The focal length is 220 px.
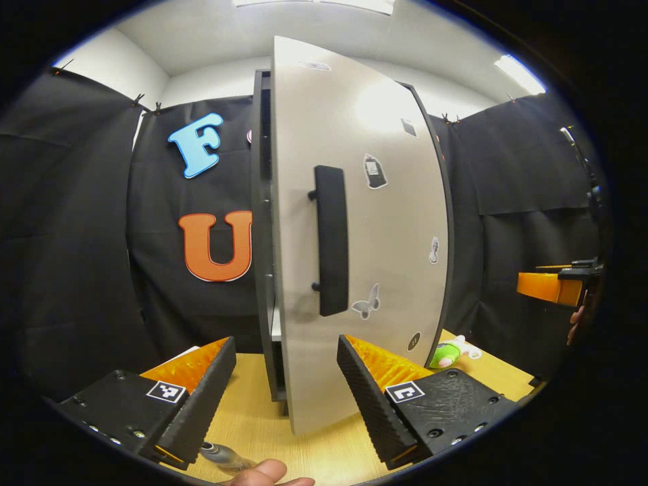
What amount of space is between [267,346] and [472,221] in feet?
3.767

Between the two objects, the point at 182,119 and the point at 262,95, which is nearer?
the point at 262,95

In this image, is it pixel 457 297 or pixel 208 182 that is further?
pixel 457 297

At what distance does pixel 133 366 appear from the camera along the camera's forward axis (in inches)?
18.55

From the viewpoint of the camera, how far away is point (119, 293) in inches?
20.14

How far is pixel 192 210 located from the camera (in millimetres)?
696

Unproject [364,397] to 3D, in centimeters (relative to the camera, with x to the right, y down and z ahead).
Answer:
(2.6, 9.0, 8.3)

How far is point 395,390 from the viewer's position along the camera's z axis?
0.237ft

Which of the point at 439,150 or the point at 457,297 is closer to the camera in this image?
the point at 439,150

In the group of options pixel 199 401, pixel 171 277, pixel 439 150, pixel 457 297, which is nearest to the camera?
pixel 199 401

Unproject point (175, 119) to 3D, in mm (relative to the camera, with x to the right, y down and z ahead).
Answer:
(-657, -674, 667)

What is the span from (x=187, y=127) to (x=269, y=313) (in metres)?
0.948

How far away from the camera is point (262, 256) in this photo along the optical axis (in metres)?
0.308

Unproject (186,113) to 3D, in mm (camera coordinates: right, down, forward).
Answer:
(-602, -701, 680)

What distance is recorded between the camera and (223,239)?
0.715 metres

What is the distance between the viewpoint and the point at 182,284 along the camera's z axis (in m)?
0.669

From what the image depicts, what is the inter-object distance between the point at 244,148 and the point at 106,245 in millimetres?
697

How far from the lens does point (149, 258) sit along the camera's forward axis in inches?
24.86

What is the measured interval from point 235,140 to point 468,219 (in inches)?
46.67

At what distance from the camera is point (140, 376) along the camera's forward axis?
54mm

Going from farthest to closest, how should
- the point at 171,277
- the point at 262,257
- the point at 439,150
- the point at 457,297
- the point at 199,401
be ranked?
the point at 457,297
the point at 171,277
the point at 439,150
the point at 262,257
the point at 199,401

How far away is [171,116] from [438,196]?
1128mm
